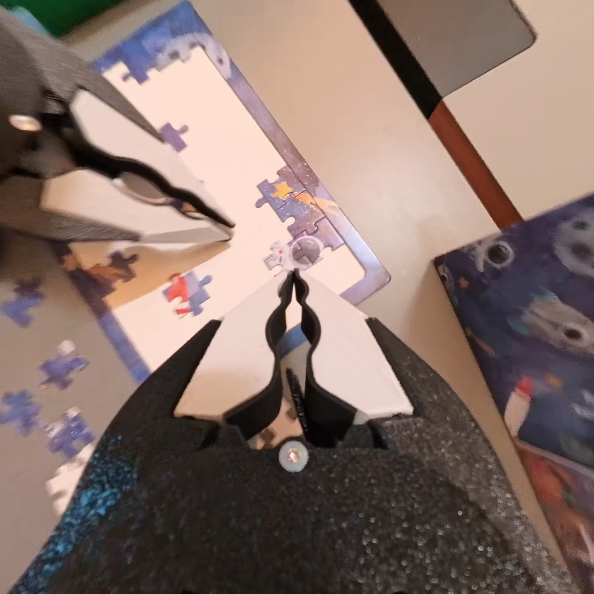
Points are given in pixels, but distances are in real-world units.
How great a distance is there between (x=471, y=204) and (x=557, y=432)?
0.547 ft

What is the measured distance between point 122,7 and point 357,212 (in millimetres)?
275

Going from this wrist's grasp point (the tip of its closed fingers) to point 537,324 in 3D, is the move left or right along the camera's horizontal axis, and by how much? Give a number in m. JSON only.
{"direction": "right", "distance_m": 0.138}

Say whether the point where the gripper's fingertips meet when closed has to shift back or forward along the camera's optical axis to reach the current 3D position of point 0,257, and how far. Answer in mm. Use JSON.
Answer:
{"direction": "forward", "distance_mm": 57}

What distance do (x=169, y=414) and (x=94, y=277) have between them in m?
0.20

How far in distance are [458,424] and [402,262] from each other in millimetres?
158

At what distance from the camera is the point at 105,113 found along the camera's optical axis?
0.426 feet

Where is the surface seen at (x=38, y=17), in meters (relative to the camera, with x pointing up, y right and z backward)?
(0.226, -0.209, -0.202)

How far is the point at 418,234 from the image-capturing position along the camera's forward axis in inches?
7.93

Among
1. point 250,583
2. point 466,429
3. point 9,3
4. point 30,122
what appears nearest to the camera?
point 250,583

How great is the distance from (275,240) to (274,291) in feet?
0.34

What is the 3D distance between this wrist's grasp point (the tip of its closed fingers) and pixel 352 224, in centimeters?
8.2

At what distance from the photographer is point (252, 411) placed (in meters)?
0.07

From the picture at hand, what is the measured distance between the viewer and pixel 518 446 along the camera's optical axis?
185mm

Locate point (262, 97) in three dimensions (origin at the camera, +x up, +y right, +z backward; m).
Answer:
(0.169, -0.029, -0.211)

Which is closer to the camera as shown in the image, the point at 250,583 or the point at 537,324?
the point at 250,583

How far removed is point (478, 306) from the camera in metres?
0.17

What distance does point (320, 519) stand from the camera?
43 millimetres

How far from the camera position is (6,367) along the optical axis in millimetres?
203

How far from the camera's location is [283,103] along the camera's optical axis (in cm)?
21.0

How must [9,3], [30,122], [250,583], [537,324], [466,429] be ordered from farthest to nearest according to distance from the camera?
[9,3], [537,324], [30,122], [466,429], [250,583]

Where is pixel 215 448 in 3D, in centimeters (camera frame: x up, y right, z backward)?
(-3.3, -1.8, -5.4)

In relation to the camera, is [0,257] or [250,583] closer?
[250,583]

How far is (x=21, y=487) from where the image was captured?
0.20 m

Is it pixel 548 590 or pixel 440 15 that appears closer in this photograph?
pixel 548 590

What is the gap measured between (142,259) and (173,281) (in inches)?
1.26

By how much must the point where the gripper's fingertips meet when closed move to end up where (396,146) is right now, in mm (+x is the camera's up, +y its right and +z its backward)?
(109, 83, -53)
